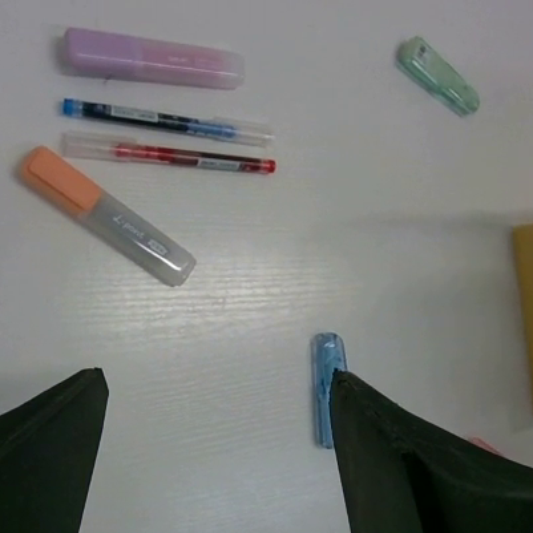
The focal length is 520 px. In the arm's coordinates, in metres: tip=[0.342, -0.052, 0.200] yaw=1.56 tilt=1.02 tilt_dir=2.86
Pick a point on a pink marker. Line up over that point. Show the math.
Pink marker: at (96, 53)
Going straight down, the gripper lands at: (105, 373)
Gap right in the image ≈ -0.012 m
Gap up in the image ≈ 0.191 m
Image right, in the arm's axes = (cos(yaw), sin(yaw)) = (cos(1.56), sin(1.56)) = (0.011, 1.000)
Image up, in the arm's axes = (-sin(yaw), cos(yaw)) = (-1.000, 0.011)
Move = gap right × image right + gap up × image up = -0.012 × (0.011, 1.000) + 0.191 × (-1.000, 0.011) = (-0.191, -0.010) m
Goal = tip + move = (0.342, -0.052) + (-0.191, -0.010) = (0.151, -0.062) m
Distance to move = √((-0.191)² + (-0.010)²) = 0.191 m
Lined up to begin with (within 0.02 m)? 0.191 ≥ 0.02, so no
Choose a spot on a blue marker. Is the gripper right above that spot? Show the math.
Blue marker: at (327, 346)
Going straight down, the gripper lands at: (105, 373)
Gap right in the image ≈ 0.159 m
Gap up in the image ≈ 0.018 m
Image right, in the arm's axes = (cos(yaw), sin(yaw)) = (cos(1.56), sin(1.56)) = (0.011, 1.000)
Image up, in the arm's axes = (-sin(yaw), cos(yaw)) = (-1.000, 0.011)
Move = gap right × image right + gap up × image up = 0.159 × (0.011, 1.000) + 0.018 × (-1.000, 0.011) = (-0.016, 0.159) m
Goal = tip + move = (0.342, -0.052) + (-0.016, 0.159) = (0.326, 0.107) m
Distance to move = √((-0.016)² + 0.159²) = 0.160 m
Lined up (within 0.02 m)? 0.160 ≥ 0.02, so no
